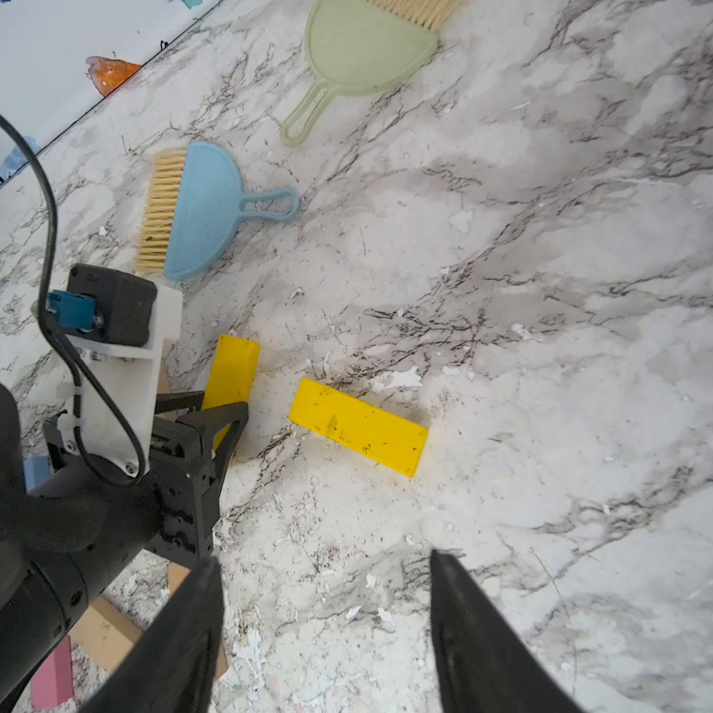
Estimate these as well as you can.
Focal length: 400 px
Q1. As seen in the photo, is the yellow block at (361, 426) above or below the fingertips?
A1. above

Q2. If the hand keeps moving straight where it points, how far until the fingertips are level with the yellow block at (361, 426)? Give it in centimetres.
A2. 14.8 centimetres

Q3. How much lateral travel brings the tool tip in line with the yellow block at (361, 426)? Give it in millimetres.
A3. right: 28 millimetres

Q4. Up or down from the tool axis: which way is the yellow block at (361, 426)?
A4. down

